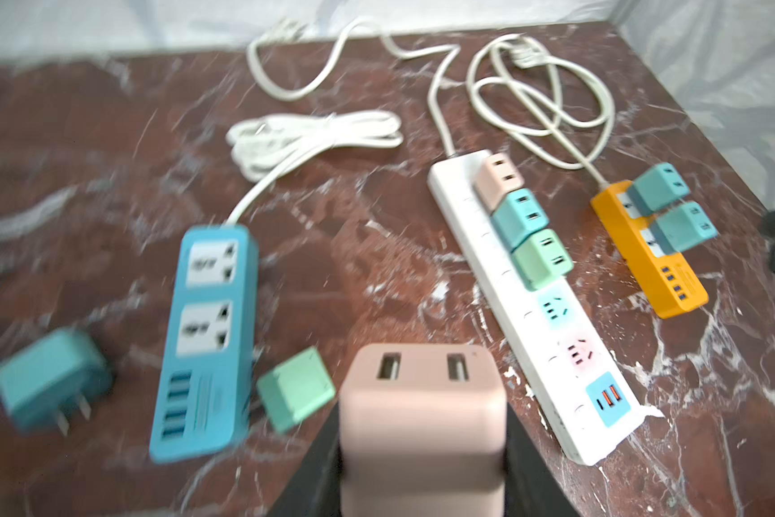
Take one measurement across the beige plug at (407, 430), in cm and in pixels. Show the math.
True size ≈ 4.0 cm
Edge pixels: (340, 430), (505, 430)
Size in pixels = 505 - 340 = 165 px
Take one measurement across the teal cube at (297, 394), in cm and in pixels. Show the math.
True size ≈ 4.3 cm
Edge pixels: (280, 364), (310, 415)
Size in pixels = √((310 - 280)² + (415 - 364)²) = 59 px
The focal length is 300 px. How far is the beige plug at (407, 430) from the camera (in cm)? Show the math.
Distance = focal length · true size / size in pixels = 300 · 4.0 / 165 = 7.3 cm
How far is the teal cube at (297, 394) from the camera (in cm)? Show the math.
Distance = focal length · true size / size in pixels = 300 · 4.3 / 59 = 21.9 cm
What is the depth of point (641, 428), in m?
0.300
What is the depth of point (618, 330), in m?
0.339
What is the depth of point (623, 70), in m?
0.556
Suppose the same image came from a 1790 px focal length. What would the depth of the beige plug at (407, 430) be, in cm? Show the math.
Distance = focal length · true size / size in pixels = 1790 · 4.0 / 165 = 43.4 cm
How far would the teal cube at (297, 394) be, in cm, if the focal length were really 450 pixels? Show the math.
Distance = focal length · true size / size in pixels = 450 · 4.3 / 59 = 32.8 cm
